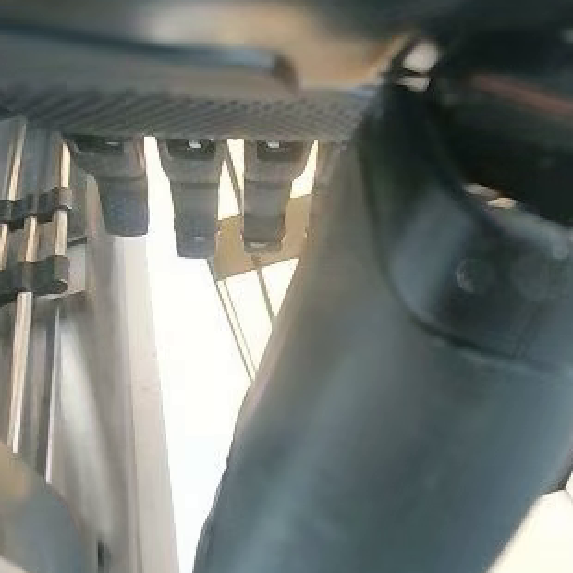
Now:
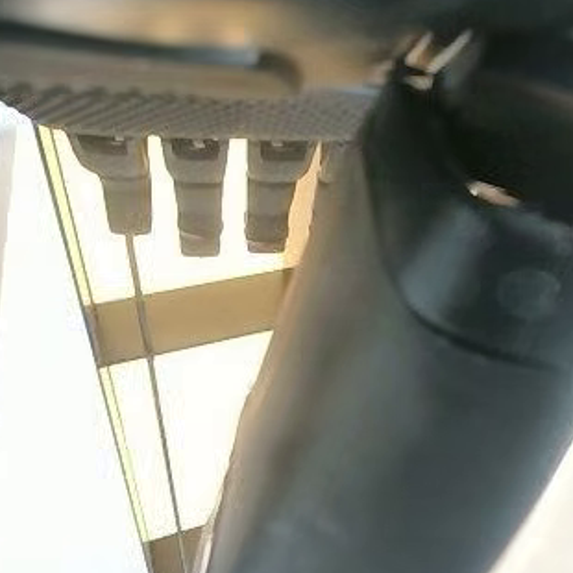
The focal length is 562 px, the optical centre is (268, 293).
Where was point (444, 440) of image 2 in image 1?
on the gripper
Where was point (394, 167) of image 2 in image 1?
on the gripper
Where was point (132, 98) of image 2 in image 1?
on the gripper
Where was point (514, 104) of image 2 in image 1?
on the gripper
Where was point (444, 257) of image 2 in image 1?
on the gripper
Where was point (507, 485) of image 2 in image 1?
on the gripper
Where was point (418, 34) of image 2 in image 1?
on the gripper
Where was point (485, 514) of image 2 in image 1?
on the gripper
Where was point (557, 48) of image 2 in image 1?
on the gripper
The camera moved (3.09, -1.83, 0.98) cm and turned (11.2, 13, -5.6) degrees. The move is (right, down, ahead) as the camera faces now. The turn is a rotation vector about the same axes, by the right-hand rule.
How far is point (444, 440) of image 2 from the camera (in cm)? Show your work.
In image 1: it moves with the camera, so can't triangulate
Depth by eye ≈ 5.7 cm
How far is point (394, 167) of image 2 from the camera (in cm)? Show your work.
In image 1: it moves with the camera, so can't triangulate
Depth by eye ≈ 5.4 cm
